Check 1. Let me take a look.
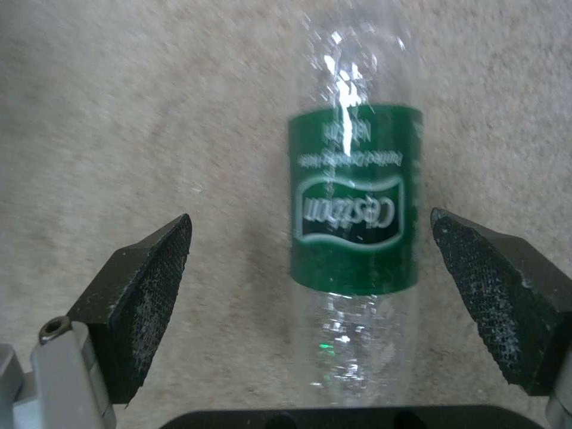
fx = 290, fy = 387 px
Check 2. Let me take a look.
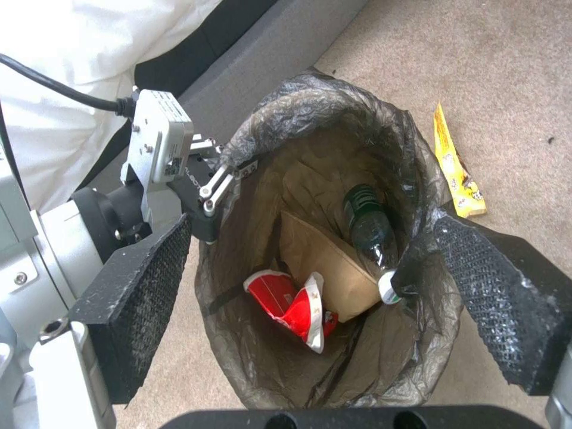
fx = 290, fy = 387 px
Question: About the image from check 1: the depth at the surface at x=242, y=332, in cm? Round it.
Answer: 17cm

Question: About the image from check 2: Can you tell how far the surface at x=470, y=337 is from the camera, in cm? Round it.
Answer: 47cm

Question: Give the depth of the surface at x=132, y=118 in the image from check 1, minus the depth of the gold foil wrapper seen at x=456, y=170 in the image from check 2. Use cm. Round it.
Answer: -40cm

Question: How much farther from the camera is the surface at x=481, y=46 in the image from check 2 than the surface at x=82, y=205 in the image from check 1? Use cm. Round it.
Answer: 50cm

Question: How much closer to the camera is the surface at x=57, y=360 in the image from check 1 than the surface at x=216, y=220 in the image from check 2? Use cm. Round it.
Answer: 19cm

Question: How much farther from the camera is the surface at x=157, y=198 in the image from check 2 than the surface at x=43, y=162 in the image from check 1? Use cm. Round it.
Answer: 6cm

